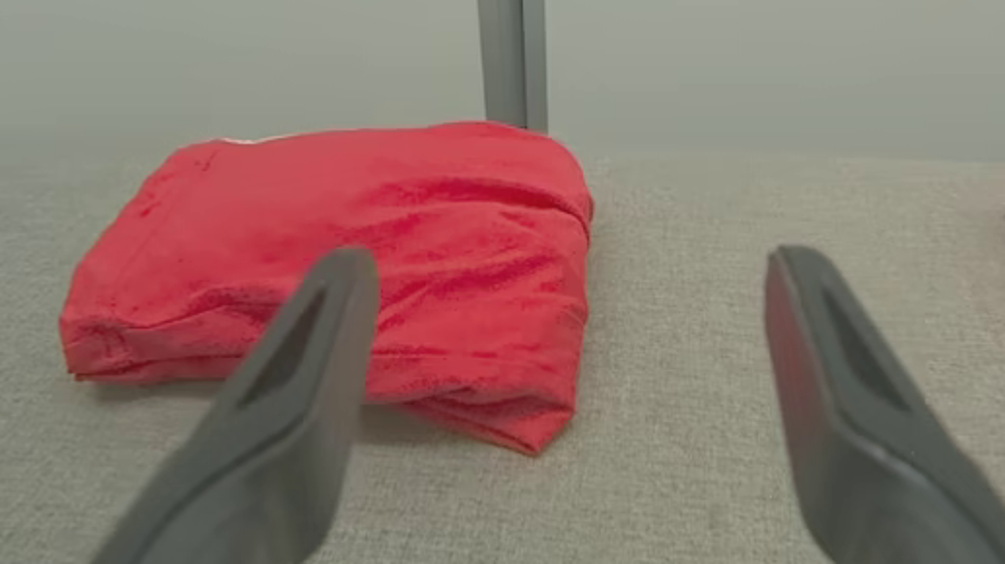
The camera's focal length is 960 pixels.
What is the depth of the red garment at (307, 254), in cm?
32.6
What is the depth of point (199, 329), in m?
0.283
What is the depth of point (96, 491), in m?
0.263
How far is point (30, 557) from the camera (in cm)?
24.4
